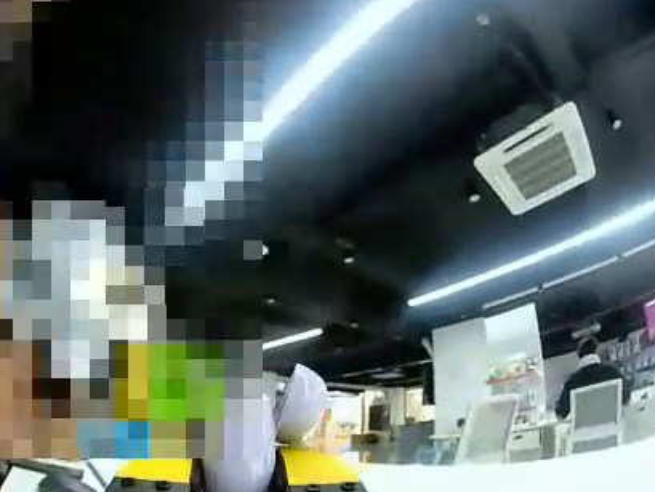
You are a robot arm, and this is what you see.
<question>distance from camera to the point at [426, 210]? Tell me briefly.</question>
<answer>Looks like 2.90 metres.</answer>
<question>camera to the point at [502, 369] distance pls
Answer in a sentence.</question>
<answer>It's 3.43 metres away.</answer>
<question>Tell me the distance between the point at [486, 326] and the point at [502, 369]. Tell me briefly.</question>
<answer>~0.64 metres</answer>
